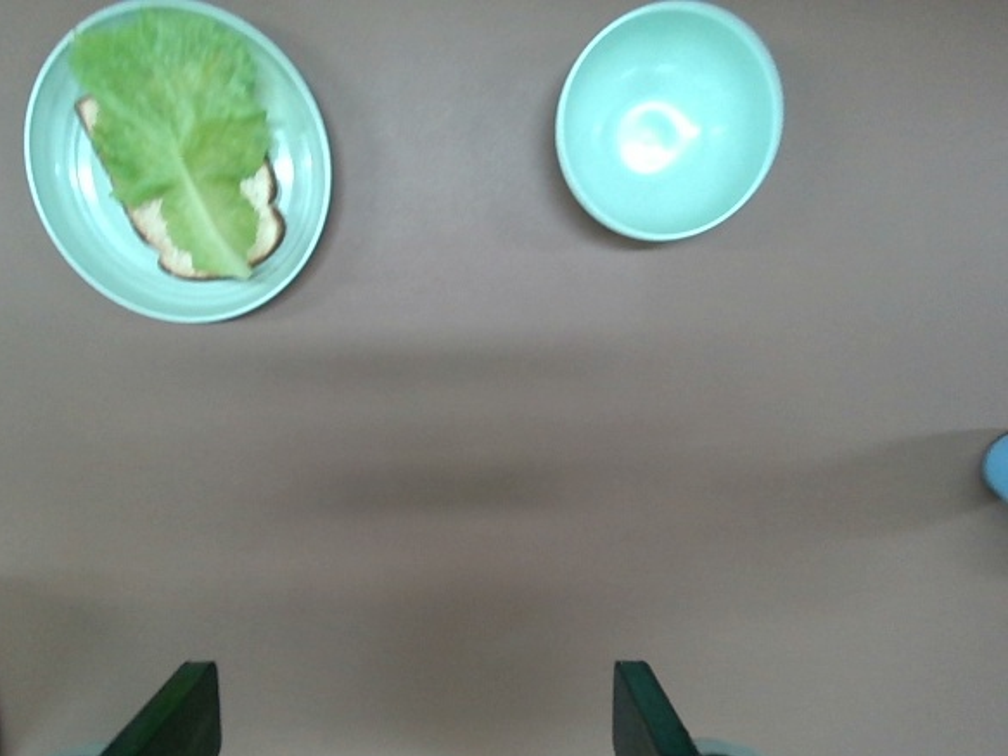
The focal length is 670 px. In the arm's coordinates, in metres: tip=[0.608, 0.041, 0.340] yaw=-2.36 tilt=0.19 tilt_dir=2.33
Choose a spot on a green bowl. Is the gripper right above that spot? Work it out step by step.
Green bowl: pixel (671, 111)
Where the gripper would land: (447, 379)
Offset right in the image ≈ 0.151 m
Offset up in the image ≈ 0.179 m
Image right, in the arm's axes = (cos(yaw), sin(yaw)) = (cos(-2.36), sin(-2.36)) = (-0.710, -0.704)
Image up, in the arm's axes = (-sin(yaw), cos(yaw)) = (0.704, -0.710)
Move = offset right * image right + offset up * image up = 0.151 * (-0.710, -0.704) + 0.179 * (0.704, -0.710) = (0.019, -0.233) m
Target = tip + move = (0.608, 0.041) + (0.019, -0.233) = (0.627, -0.192) m
Length of the move = sqrt(0.019^2 + (-0.233)^2) = 0.234 m
Lined up (within 0.02 m)? 0.234 >= 0.02, so no
